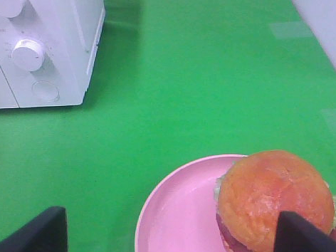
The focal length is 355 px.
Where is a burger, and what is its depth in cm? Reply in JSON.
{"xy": [274, 205], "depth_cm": 29.4}
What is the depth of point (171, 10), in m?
0.72
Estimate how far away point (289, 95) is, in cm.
52.7
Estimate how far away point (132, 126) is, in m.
0.50
